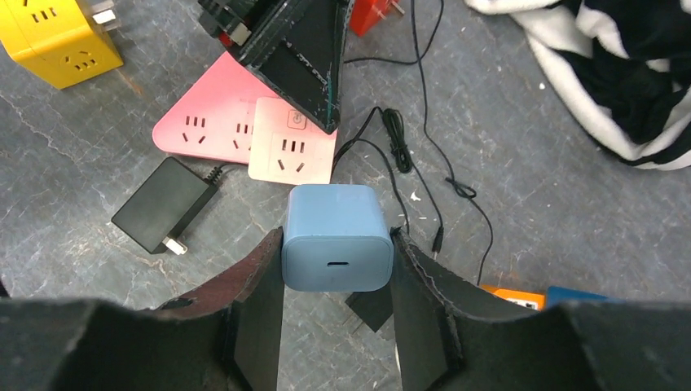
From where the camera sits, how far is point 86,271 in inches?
11.75

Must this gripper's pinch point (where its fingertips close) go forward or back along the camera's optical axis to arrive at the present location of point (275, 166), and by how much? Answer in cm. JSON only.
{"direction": "forward", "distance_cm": 10.1}

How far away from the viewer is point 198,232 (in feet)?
1.04

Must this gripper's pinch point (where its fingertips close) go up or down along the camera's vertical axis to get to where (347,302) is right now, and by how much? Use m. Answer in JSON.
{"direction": "down", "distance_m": 0.080}

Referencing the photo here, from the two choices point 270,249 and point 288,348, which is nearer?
point 270,249

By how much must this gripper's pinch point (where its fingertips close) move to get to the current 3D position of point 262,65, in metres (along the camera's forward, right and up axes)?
(0.034, -0.041, 0.085)

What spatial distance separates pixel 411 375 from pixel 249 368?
0.156ft

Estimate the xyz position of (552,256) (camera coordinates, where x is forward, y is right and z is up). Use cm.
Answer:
(37.7, 22.6, -6.4)

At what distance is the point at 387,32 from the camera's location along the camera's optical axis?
1.215 feet

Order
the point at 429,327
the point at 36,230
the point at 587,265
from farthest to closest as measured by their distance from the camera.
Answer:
the point at 587,265 → the point at 36,230 → the point at 429,327

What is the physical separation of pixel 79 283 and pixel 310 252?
27.8 cm

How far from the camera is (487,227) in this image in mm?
367

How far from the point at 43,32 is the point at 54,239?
0.538 feet

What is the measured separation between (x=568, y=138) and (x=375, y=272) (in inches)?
14.54

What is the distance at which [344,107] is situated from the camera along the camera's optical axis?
35.3 centimetres

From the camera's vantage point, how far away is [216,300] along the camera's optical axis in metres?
0.08

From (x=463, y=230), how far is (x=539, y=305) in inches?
3.87

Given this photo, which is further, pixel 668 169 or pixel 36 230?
pixel 668 169

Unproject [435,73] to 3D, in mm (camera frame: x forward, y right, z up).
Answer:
(375, 98, 131)

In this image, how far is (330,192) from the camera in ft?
0.51

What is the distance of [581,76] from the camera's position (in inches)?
14.91

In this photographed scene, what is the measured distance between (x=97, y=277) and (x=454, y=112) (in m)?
0.37

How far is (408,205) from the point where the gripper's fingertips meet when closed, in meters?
0.22

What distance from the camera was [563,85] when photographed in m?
0.39

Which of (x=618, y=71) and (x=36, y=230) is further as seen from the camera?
(x=618, y=71)

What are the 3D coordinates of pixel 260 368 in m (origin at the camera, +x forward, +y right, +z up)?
(0.092, -0.022, -0.045)

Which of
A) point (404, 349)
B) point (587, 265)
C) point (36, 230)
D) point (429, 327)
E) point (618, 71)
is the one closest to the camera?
point (429, 327)
